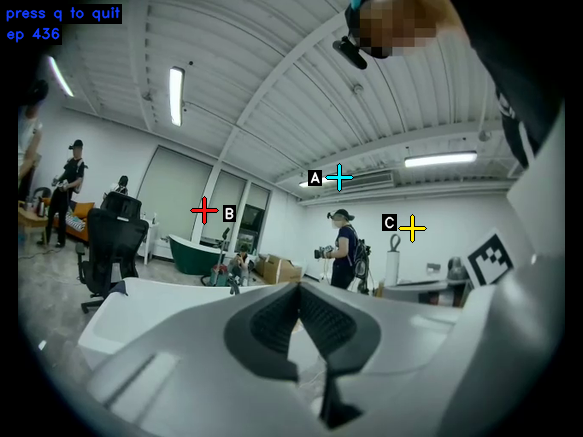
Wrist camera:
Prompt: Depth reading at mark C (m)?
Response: 2.24 meters.

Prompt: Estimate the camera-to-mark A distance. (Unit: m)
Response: 2.47 meters.

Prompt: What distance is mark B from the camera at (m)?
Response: 2.70 meters.

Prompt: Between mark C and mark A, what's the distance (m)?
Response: 1.99 meters.

